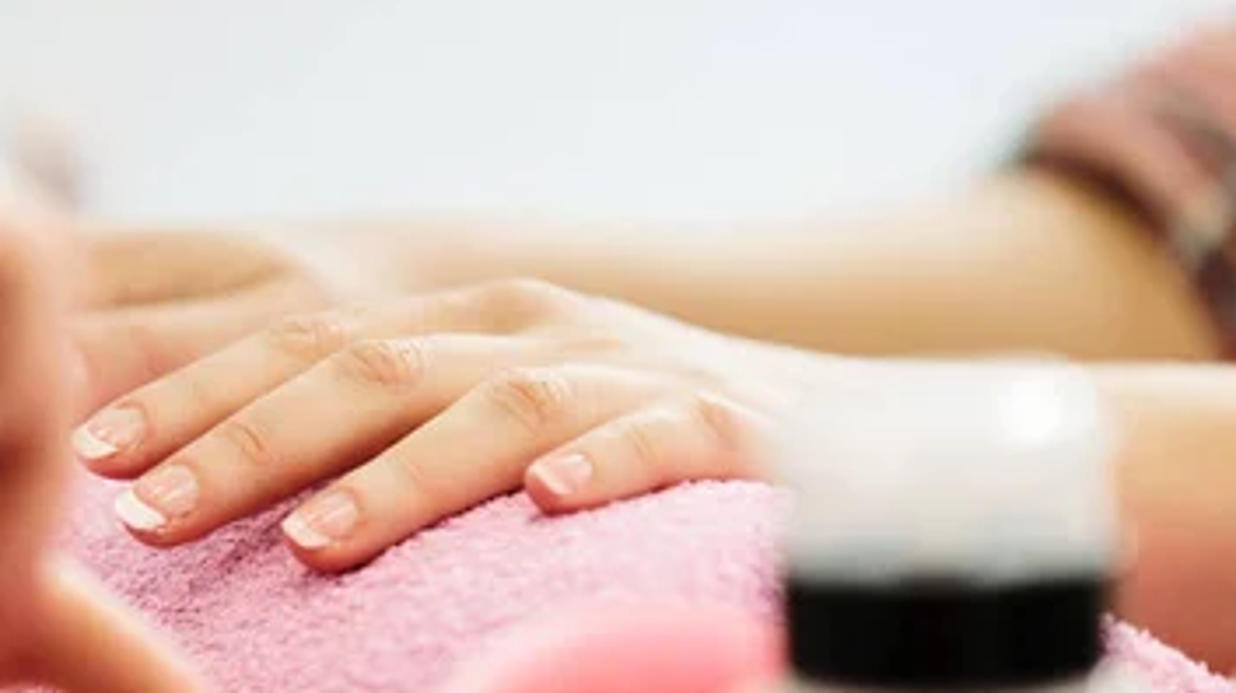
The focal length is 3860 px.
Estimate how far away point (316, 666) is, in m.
0.64
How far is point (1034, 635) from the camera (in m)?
0.45
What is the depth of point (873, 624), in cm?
44.3
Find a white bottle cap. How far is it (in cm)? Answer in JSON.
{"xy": [950, 474], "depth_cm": 44.1}
